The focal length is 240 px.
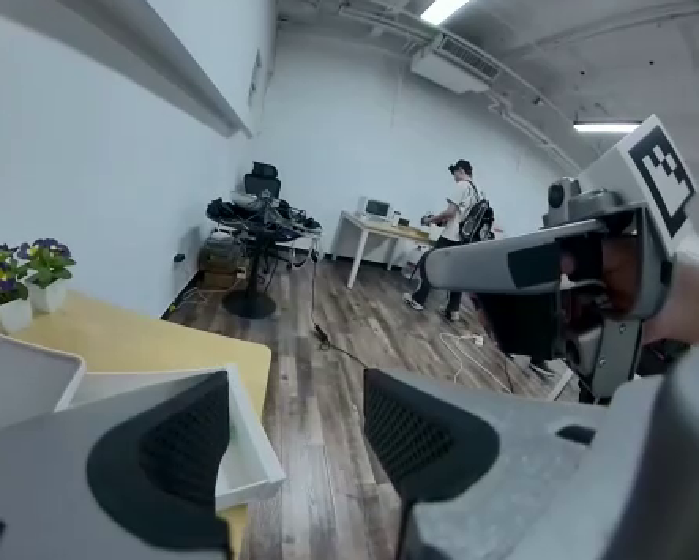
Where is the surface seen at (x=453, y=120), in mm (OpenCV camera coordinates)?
(1649, -2283, 3059)

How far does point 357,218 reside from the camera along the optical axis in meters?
2.712

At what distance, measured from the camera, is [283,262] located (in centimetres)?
273.4

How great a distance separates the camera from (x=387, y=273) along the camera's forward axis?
354.7cm

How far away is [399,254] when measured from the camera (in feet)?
12.185

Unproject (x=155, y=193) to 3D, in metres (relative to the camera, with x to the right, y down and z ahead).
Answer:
(-0.889, -0.400, 0.819)

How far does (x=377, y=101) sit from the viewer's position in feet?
8.794

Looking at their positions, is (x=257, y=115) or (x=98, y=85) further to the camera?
(x=257, y=115)

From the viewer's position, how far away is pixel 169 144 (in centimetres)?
82.4

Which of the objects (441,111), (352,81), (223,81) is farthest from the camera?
(441,111)

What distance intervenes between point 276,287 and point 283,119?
2092 mm

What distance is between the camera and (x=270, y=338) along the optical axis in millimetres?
1485

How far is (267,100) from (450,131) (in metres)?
2.622

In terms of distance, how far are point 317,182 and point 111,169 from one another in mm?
2607

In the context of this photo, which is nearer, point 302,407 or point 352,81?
point 302,407

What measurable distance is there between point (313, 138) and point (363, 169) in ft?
2.569

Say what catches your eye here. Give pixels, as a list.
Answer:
- person (467, 194)

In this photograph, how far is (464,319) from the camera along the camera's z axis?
276.8cm
